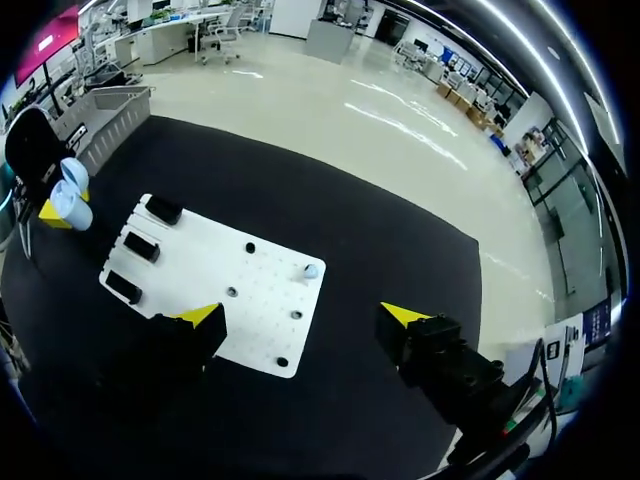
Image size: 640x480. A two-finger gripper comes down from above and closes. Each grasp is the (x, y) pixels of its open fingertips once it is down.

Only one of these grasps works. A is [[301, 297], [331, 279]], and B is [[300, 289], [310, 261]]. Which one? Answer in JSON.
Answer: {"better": "B", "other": "slips"}

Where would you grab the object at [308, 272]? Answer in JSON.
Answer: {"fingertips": [[296, 265], [318, 285]]}

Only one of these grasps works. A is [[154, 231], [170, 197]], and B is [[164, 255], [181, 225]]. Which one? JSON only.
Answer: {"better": "A", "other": "finger_hits_object"}

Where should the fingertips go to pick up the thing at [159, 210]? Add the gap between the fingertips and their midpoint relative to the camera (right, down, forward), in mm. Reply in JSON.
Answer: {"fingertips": [[158, 229], [175, 202]], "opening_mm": 47, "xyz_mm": [-196, -25, 247]}

